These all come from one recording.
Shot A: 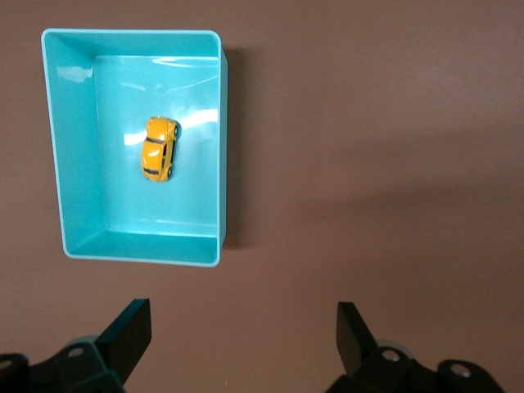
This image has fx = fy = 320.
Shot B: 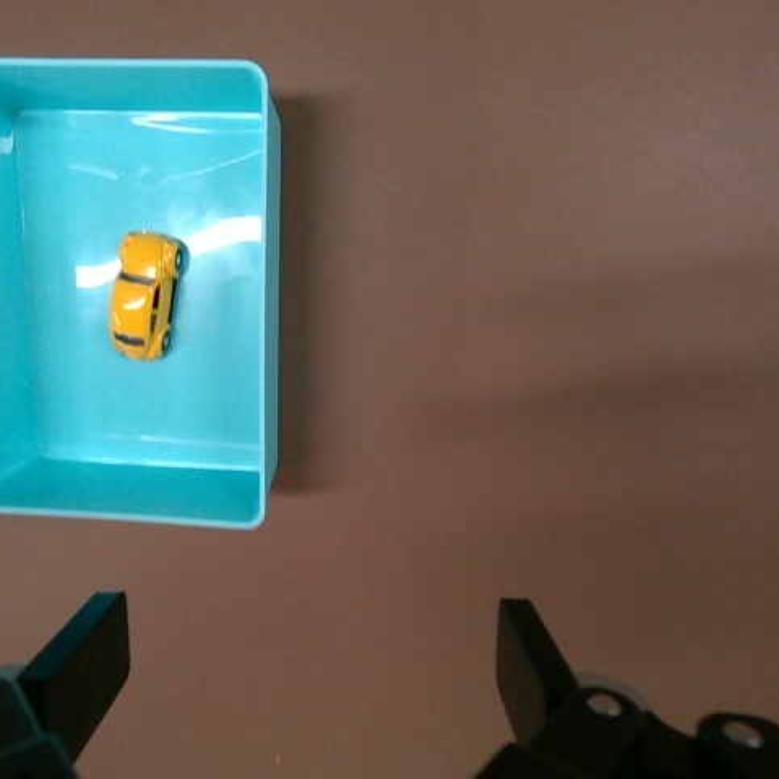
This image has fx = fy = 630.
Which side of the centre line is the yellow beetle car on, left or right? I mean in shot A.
left
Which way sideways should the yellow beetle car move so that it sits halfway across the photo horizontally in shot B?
right
